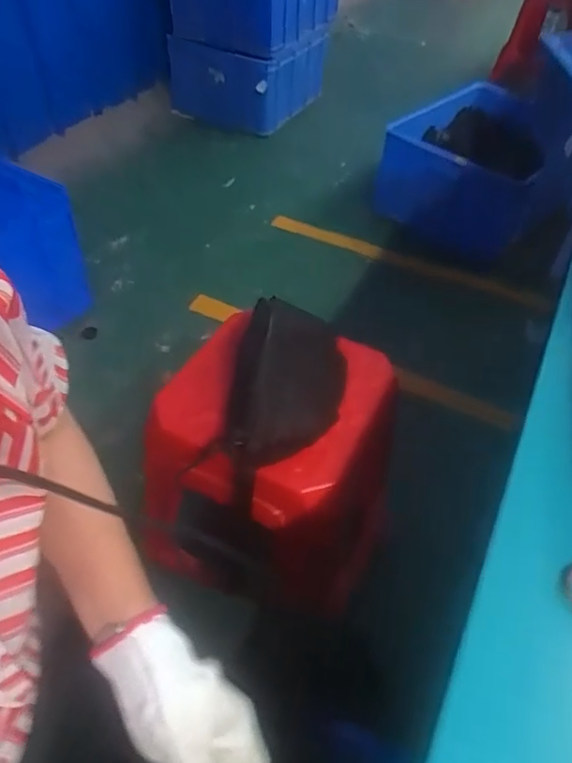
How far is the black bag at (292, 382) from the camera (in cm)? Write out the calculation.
Edges: (297, 307), (257, 468)
True span: about 21.5 cm
Apparent span = sqrt((297 - 257)^2 + (468 - 307)^2) = 166 px
Focal length: about 570 px
Depth = focal length * true span / apparent span = 570 * 21.5 / 166 = 73.8 cm
